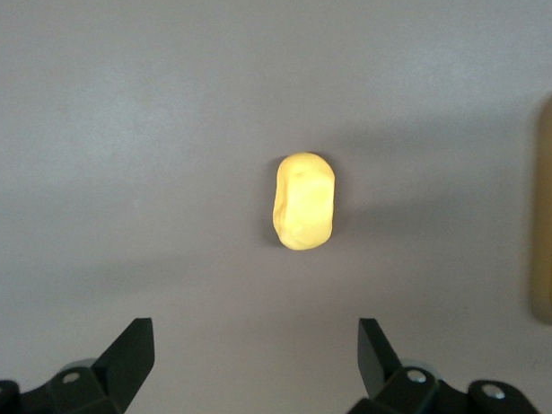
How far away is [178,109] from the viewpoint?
0.340 m

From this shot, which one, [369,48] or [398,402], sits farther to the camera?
[369,48]

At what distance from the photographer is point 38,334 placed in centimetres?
38.7

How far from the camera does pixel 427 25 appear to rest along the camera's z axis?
324 millimetres

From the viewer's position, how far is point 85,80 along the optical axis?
0.335m

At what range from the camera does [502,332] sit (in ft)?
1.255

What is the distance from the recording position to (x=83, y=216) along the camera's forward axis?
361 mm

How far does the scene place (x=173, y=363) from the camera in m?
0.393

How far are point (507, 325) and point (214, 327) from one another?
326mm

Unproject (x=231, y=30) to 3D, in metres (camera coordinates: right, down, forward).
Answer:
(-0.042, -0.165, 0.327)

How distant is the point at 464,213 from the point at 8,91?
47.1cm

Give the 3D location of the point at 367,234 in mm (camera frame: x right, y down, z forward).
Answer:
(96, 29, 363)

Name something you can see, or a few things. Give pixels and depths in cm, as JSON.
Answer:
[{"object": "potato", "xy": [304, 201], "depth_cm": 30.4}]

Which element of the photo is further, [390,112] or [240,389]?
[240,389]

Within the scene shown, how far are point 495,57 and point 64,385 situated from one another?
0.404 m

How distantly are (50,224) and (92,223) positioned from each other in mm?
45

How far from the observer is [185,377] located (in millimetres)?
396

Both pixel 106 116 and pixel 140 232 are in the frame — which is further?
pixel 140 232
